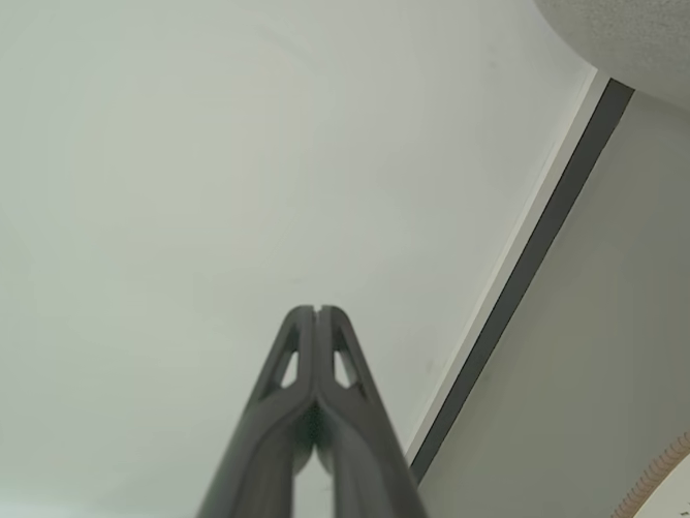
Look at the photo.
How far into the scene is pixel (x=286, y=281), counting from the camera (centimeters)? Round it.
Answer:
around 78 centimeters
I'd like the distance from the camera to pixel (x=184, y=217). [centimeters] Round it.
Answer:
around 70 centimeters
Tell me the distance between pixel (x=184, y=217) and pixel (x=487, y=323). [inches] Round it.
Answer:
around 20 inches
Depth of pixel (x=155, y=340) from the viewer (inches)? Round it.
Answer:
around 31 inches
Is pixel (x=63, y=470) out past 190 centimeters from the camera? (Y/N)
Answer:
N
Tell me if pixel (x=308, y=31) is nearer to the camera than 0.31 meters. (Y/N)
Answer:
N
